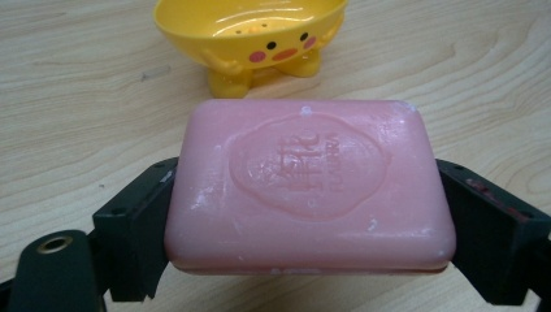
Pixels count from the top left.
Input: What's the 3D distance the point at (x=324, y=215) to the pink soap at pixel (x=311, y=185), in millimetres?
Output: The distance separating the point at (x=324, y=215) and the pink soap at pixel (x=311, y=185) is roughly 9 mm.
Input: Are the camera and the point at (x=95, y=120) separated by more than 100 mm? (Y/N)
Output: Y
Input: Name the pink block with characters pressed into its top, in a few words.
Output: A bar of soap.
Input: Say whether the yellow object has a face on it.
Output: Yes, the yellow object has a face on it.
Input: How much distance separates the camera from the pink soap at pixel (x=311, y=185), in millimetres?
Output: Relative to the camera, the pink soap at pixel (x=311, y=185) sits at a depth of 76 mm.
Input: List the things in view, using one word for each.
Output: Soap, dish, gripper, table
